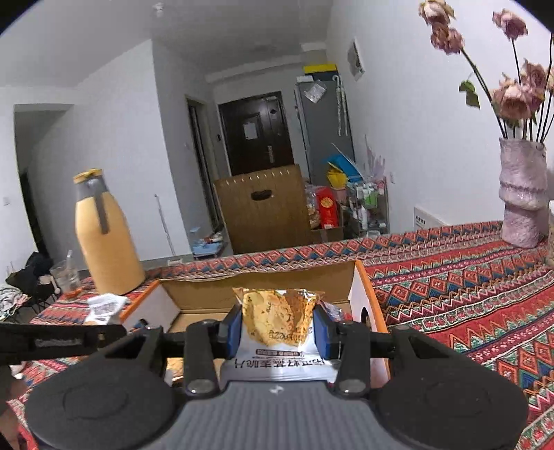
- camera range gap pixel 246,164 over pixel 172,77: 2.1 m
